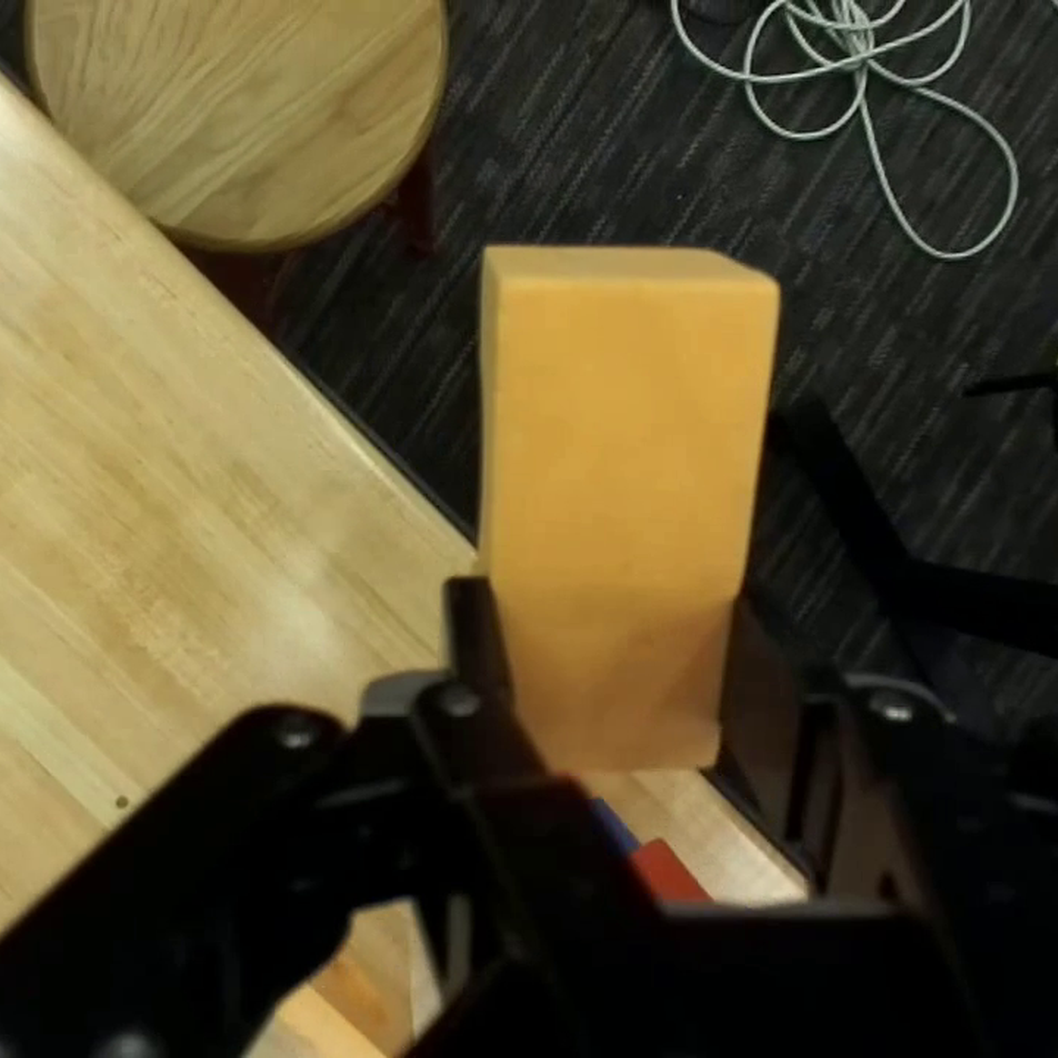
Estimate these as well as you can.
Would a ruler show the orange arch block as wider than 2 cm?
yep
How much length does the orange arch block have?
8.1 cm
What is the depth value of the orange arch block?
15.4 cm
